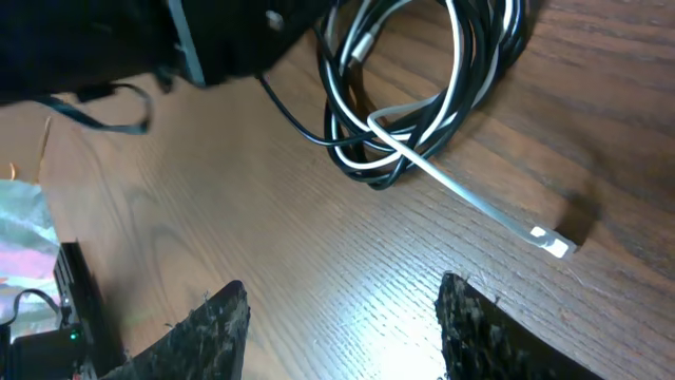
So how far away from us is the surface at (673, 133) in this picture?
12.9 cm
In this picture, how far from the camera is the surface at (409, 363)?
18.6 cm
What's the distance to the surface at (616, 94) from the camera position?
14.0 cm
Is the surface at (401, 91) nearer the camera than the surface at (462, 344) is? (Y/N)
N
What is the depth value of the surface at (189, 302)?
33.3 cm
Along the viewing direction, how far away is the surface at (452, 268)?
17.6 cm
